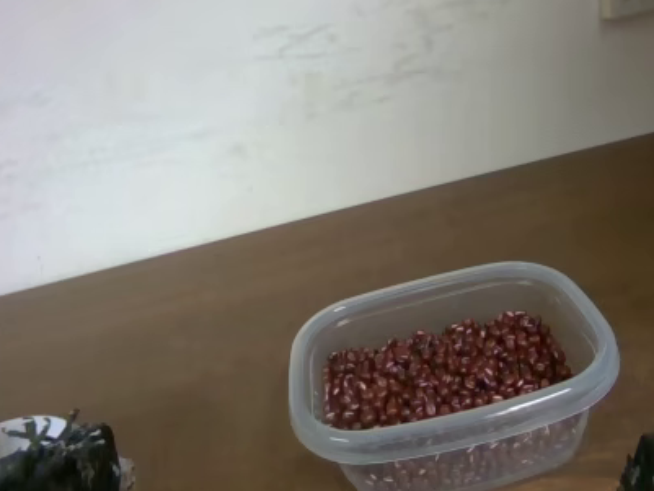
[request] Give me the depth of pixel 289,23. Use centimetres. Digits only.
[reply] 55.1
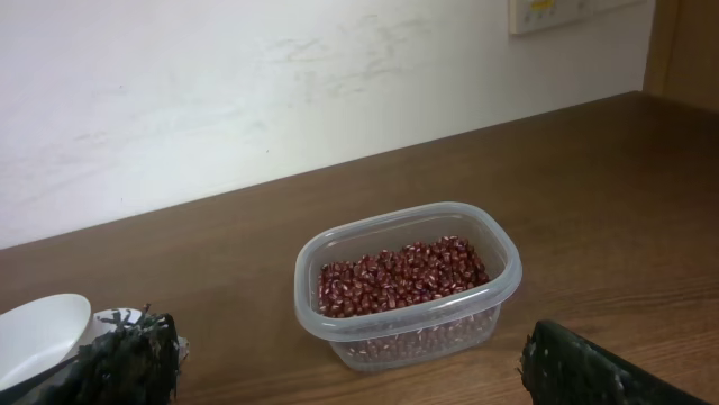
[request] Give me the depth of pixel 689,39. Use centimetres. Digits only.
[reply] 54.2
